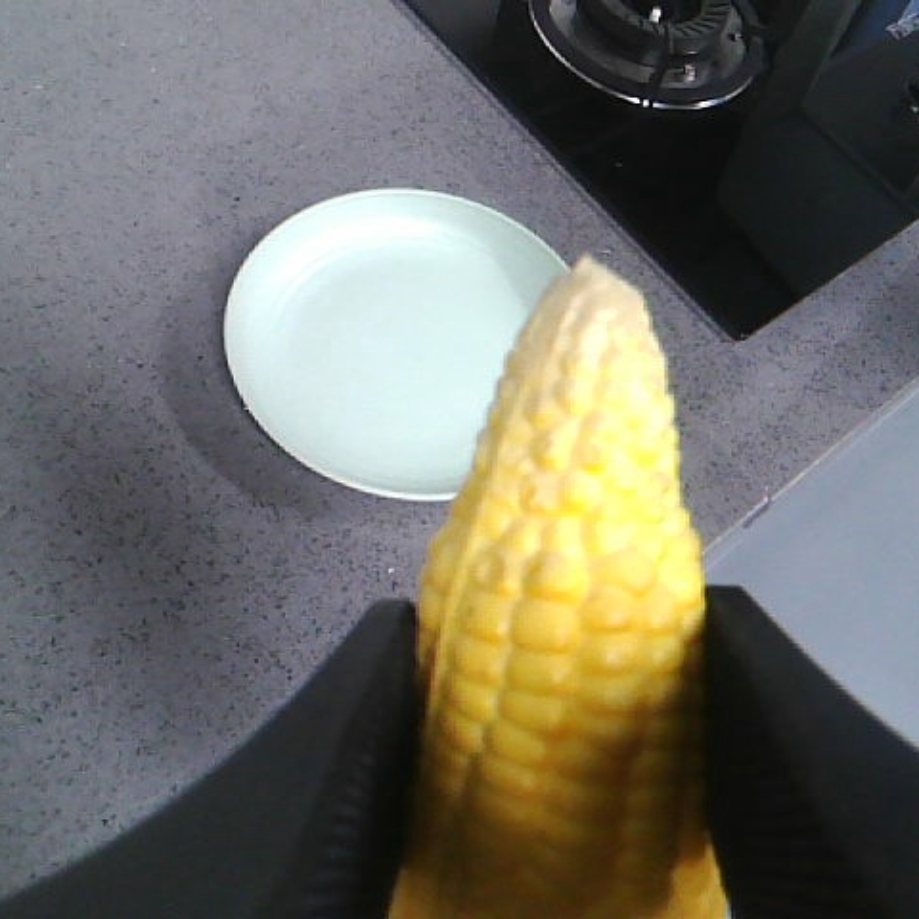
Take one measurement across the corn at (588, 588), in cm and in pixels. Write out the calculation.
True size ≈ 3.2 cm
Edge pixels: (422, 588), (701, 588)
Apparent size = 701 - 422 = 279 px
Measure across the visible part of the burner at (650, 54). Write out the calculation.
True size ≈ 15.5 cm
Edge pixels: (554, 54), (762, 54)
Apparent size = 762 - 554 = 208 px
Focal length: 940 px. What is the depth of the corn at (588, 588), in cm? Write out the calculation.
Depth = focal length · true size / apparent size = 940 · 3.2 / 279 = 10.8 cm
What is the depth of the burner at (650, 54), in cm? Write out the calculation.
Depth = focal length · true size / apparent size = 940 · 15.5 / 208 = 70.0 cm
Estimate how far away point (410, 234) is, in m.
0.535
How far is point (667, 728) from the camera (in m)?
0.103
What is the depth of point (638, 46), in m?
0.646
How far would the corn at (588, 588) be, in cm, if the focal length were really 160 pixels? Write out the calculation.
Depth = focal length · true size / apparent size = 160 · 3.2 / 279 = 1.8 cm
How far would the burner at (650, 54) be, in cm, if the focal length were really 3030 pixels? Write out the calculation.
Depth = focal length · true size / apparent size = 3030 · 15.5 / 208 = 225.8 cm
